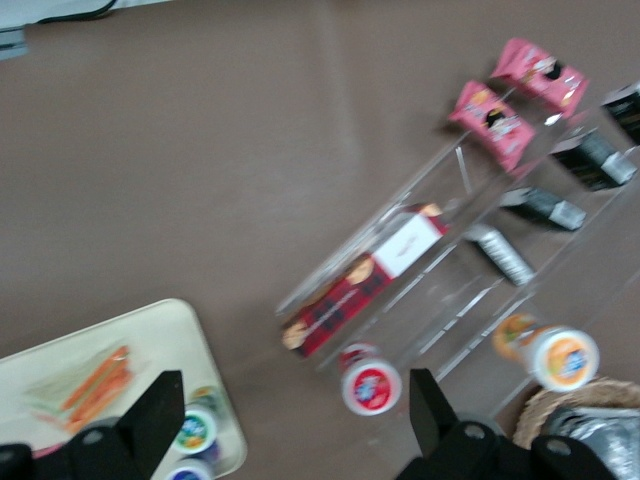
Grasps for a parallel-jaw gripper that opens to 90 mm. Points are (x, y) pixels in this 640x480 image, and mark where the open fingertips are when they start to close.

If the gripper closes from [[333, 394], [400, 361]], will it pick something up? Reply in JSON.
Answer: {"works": true}

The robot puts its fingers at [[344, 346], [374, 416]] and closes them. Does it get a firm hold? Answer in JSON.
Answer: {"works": true}

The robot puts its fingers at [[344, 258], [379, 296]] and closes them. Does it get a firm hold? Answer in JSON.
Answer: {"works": true}

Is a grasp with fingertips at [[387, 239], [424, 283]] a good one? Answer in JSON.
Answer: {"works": false, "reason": "finger_hits_object"}

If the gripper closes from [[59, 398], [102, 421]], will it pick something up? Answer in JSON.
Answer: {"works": true}

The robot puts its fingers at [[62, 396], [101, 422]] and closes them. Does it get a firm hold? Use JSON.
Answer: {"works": true}

